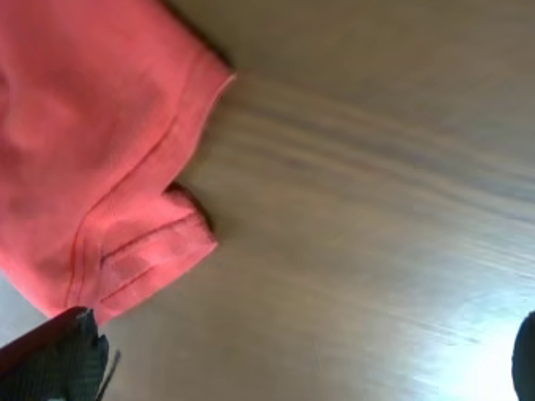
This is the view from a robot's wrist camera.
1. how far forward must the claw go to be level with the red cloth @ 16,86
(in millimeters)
174 millimeters more.
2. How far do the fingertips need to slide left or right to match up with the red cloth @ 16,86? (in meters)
Looks like 0.148 meters left.
